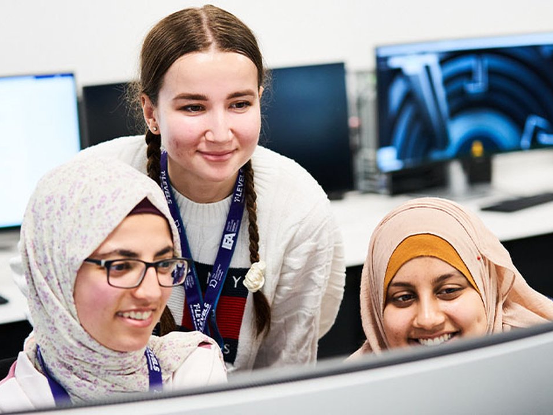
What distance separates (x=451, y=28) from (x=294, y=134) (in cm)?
103

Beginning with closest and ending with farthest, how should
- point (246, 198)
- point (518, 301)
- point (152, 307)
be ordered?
point (152, 307), point (518, 301), point (246, 198)

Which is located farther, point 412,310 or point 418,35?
point 418,35

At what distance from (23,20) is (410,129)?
1.24 metres

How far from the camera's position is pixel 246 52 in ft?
4.20

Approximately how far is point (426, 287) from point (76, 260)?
17.4 inches

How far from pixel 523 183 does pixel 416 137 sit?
0.59m

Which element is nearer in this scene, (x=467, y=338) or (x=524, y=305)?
(x=467, y=338)

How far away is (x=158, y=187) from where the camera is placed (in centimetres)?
99

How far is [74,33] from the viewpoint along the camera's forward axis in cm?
262

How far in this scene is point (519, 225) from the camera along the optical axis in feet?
8.02

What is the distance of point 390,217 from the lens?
1.18 metres

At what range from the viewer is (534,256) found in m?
2.32

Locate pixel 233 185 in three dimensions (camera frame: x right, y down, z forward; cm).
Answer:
(-7, -4, 136)

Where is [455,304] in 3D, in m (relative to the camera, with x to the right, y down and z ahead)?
(0.23, 0.12, 1.06)

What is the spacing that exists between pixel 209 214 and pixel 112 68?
1478mm

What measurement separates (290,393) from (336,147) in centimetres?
224

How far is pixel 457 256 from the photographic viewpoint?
1097mm

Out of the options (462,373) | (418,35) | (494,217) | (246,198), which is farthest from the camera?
(418,35)

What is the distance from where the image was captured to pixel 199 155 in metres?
1.22

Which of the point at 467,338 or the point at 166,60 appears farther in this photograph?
the point at 166,60

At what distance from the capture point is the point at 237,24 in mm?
1307

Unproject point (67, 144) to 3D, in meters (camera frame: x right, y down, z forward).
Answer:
(-0.57, -0.17, 2.31)
